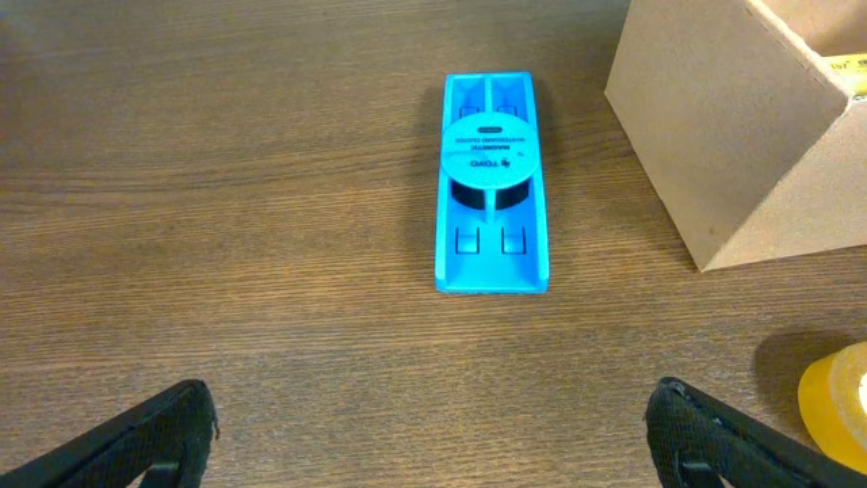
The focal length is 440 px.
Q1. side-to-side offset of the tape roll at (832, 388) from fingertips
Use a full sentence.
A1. Relative to the jaws, the side-to-side position of the tape roll at (832, 388) is 0.148 metres right.

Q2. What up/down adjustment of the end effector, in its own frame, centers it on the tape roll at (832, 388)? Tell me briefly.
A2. Move 0.047 metres down.

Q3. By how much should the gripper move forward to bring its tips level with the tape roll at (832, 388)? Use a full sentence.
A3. Only counting the approach direction, the tape roll at (832, 388) is forward of the fingertip plane by 0.052 metres.

